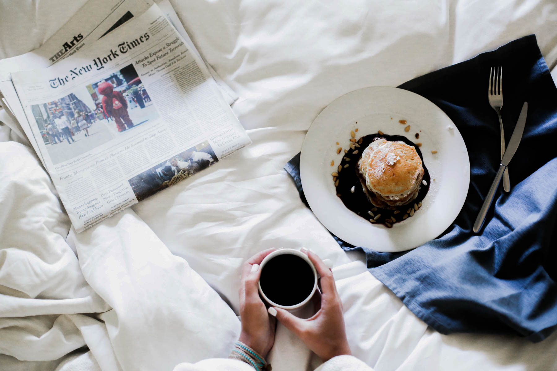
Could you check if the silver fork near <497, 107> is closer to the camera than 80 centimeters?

yes

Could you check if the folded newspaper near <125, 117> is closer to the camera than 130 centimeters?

yes

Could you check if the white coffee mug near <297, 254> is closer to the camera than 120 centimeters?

yes

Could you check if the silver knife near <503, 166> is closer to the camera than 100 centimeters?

yes

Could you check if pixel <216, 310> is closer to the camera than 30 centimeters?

no

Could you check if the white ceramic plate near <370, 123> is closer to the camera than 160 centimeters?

yes

